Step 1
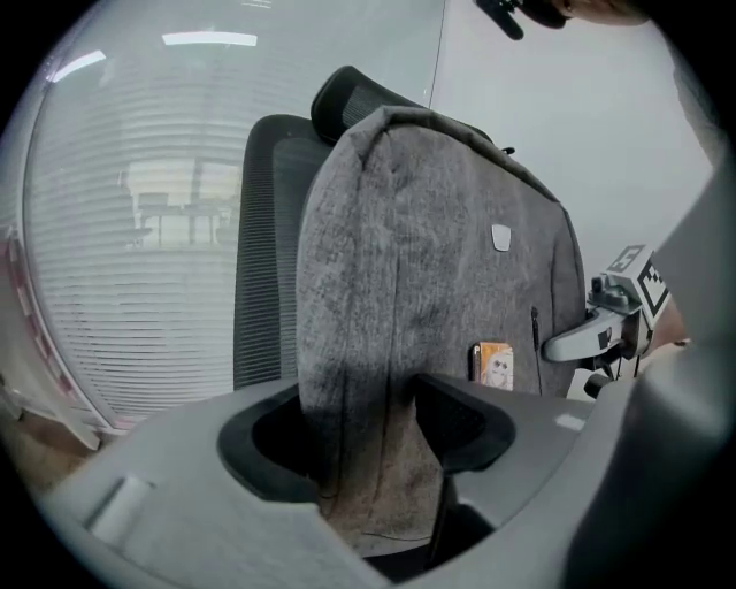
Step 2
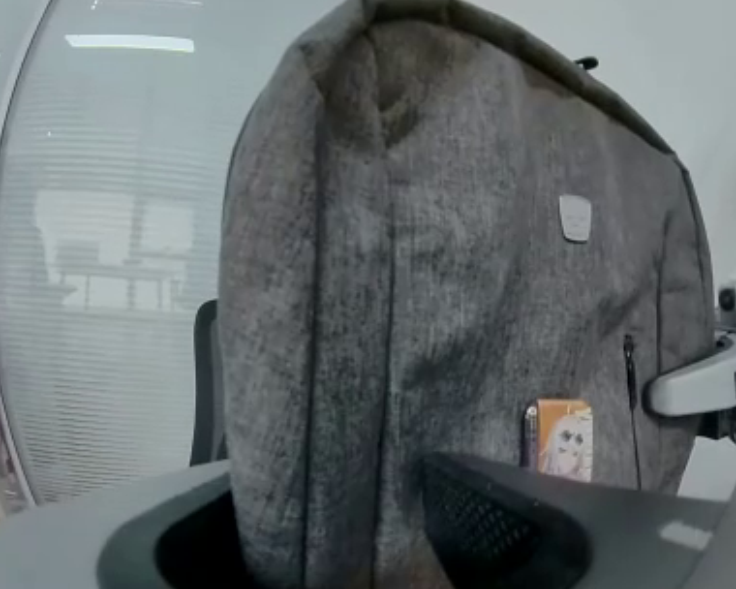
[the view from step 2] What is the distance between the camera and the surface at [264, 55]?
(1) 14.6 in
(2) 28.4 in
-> (2) 28.4 in
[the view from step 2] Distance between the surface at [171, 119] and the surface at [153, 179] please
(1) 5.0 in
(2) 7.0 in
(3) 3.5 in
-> (2) 7.0 in
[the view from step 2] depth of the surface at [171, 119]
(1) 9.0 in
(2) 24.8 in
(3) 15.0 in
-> (2) 24.8 in
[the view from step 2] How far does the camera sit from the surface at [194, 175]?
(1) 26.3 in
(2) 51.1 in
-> (1) 26.3 in
